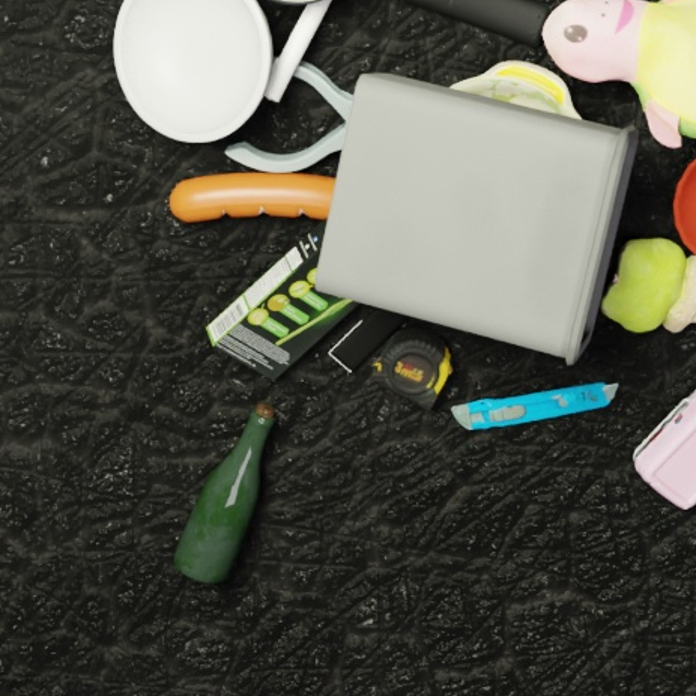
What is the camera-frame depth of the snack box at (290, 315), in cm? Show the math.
Edge pixels: (210, 343), (321, 240)
Actual span parallel to the image plane ~ 13.4 cm
Span in pixels = sqrt((321 - 210)**2 + (343 - 240)**2) = 151 px
Focal length ~ 1380 px
Depth = focal length * actual span / span in pixels = 1380 * 13.4 / 151 = 122.5 cm
